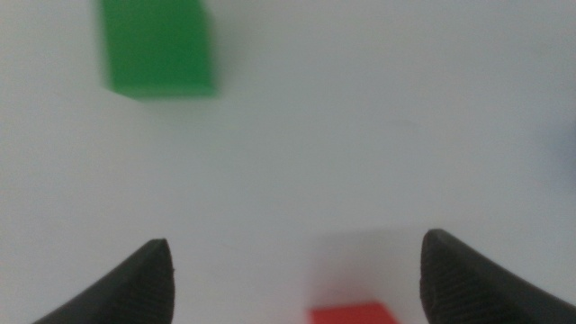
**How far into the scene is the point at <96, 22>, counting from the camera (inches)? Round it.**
Approx. 10 inches.

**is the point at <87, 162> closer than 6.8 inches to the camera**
No.

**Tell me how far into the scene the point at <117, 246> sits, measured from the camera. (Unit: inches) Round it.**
Approx. 10 inches.

